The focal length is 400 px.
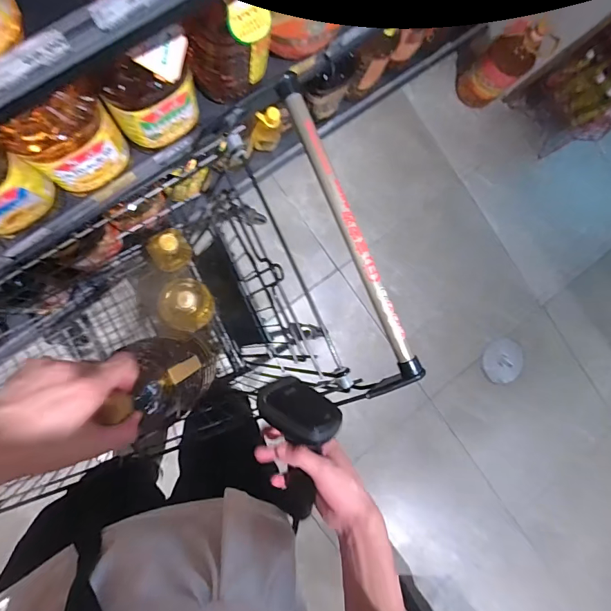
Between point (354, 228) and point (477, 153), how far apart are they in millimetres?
1206

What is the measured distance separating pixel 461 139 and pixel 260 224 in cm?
82.8

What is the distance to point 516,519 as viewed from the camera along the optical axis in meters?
1.495

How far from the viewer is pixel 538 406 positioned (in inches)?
58.30

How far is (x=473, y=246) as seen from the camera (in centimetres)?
146.2

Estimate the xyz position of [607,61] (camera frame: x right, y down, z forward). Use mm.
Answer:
(886, -717, 1167)

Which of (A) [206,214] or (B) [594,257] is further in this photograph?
(B) [594,257]

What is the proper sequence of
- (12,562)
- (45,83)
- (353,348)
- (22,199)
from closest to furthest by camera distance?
(45,83) → (12,562) → (22,199) → (353,348)

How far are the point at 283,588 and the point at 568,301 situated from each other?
155.2 cm

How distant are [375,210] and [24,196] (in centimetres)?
109.1

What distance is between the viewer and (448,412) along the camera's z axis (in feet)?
5.036

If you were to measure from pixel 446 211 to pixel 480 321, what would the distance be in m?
0.429

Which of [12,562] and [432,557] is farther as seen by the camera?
[432,557]

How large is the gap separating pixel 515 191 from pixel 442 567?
1430 mm

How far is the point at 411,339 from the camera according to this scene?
1509mm

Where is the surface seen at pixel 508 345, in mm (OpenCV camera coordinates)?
(750, 147, 1470)

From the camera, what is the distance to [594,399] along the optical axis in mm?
1529

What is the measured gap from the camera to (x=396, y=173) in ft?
4.851

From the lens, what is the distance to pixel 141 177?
80.6cm

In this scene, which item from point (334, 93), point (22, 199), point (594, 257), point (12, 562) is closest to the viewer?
point (12, 562)

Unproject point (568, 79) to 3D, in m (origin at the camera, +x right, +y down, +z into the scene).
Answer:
(0.847, -0.729, 1.280)

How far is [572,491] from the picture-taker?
1.480m

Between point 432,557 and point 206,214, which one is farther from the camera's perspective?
point 432,557
